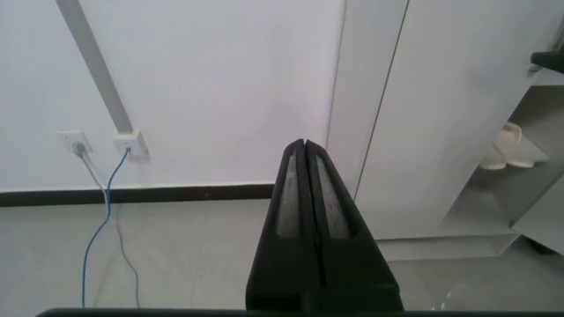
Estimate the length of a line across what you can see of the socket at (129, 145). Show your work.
Actual size ≈ 6.4 cm
Endpoints: (117, 149), (144, 141)
Apparent size = √((144 − 117)² + (149 − 141)²) = 28 px
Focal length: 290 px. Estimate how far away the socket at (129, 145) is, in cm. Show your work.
Depth = focal length × actual size ÷ apparent size = 290 × 6.4 ÷ 28 = 66.3 cm
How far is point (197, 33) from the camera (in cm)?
53.2
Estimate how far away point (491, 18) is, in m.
0.323
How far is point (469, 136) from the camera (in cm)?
44.3
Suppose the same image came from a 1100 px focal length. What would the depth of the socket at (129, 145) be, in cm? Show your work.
Depth = focal length × actual size ÷ apparent size = 1100 × 6.4 ÷ 28 = 251.4 cm
